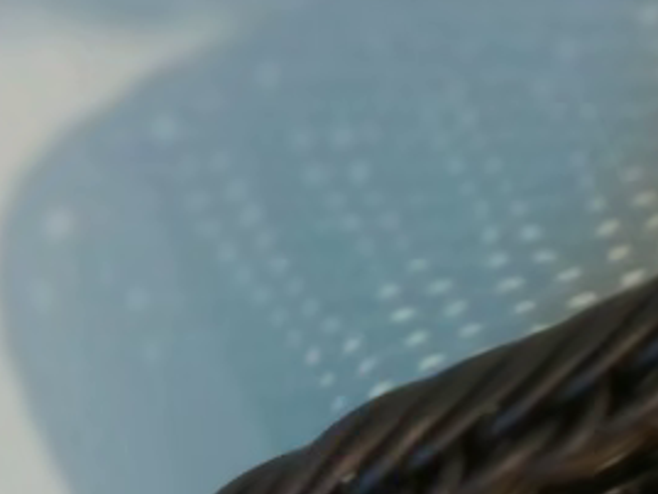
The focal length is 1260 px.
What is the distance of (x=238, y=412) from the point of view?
220mm

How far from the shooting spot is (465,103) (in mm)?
214

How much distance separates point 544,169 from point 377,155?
0.092 feet

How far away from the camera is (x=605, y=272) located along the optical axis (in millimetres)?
211

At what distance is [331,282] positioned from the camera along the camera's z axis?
0.216 m

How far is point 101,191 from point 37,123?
15mm

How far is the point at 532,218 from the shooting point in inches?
8.40

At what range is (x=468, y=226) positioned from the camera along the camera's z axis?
8.43 inches

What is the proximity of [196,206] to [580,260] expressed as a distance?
6.6cm

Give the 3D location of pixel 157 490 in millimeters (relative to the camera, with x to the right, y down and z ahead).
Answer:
(-30, 42, 221)

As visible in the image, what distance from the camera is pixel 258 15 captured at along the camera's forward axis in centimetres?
21.5

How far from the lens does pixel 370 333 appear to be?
216mm

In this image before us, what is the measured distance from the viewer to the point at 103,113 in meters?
0.217

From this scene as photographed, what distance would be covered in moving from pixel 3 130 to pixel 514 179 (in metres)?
0.085

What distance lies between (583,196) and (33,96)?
0.093 m

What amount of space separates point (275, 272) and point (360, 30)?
43mm

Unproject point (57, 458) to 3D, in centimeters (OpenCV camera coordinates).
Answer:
(-4.6, 3.7, 22.1)

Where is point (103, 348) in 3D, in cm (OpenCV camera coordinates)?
(-3.8, 1.7, 22.0)
